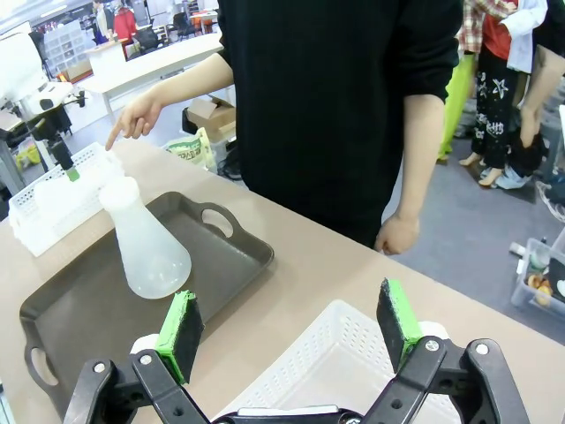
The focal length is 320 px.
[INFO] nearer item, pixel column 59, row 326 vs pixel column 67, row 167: pixel column 59, row 326
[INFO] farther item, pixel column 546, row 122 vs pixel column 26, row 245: pixel column 546, row 122
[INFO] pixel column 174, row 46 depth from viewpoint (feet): 7.0
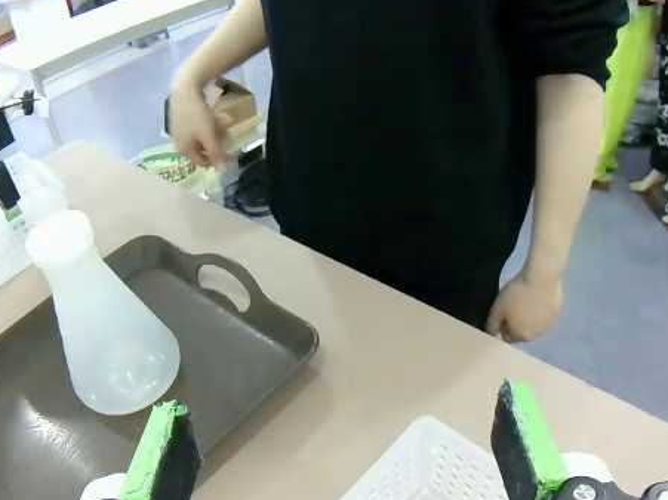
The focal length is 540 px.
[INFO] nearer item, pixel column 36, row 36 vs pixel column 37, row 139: pixel column 36, row 36
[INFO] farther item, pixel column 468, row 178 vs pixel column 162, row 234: pixel column 162, row 234
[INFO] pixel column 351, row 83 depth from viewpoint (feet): 1.6
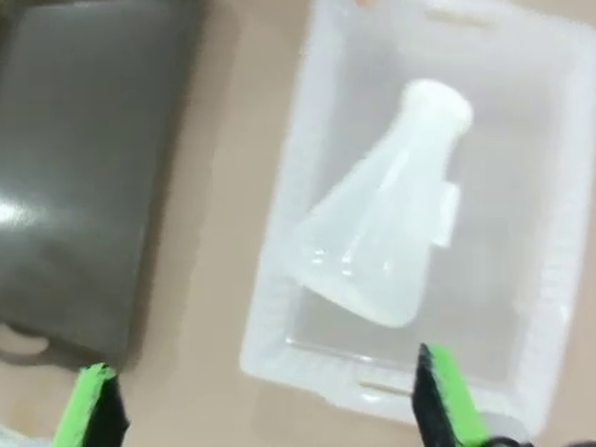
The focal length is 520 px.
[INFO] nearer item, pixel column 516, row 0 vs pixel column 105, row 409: pixel column 105, row 409
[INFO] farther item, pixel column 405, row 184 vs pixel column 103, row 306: pixel column 103, row 306
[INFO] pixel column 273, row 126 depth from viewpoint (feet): 1.4
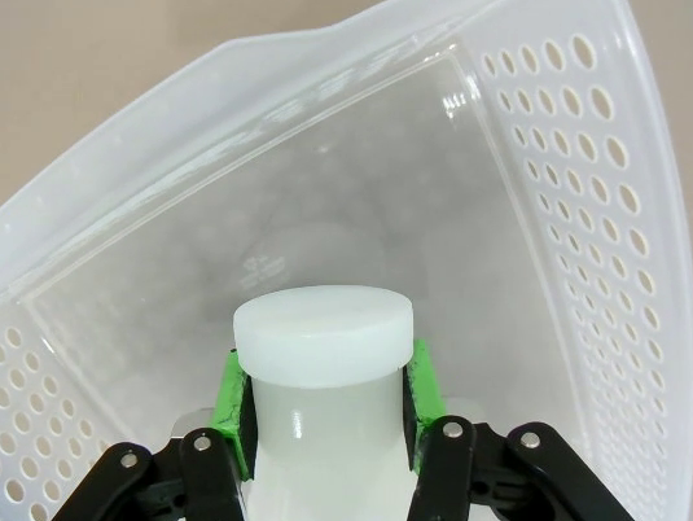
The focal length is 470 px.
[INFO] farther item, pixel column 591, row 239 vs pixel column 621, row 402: pixel column 621, row 402
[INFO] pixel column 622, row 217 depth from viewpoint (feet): 0.4
